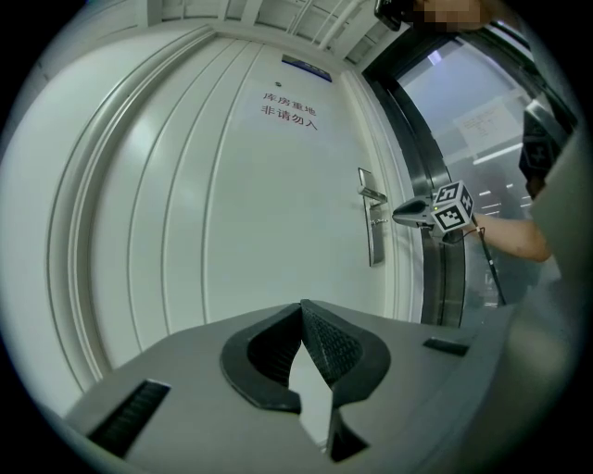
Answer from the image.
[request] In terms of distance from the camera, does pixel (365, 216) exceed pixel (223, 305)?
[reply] yes
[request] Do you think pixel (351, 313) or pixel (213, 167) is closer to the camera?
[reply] Pixel (351, 313), I think.
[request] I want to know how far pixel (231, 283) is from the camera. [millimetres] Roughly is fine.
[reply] The depth is 238 mm.
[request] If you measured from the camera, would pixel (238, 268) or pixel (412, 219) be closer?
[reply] It looks like pixel (238, 268) is nearer.
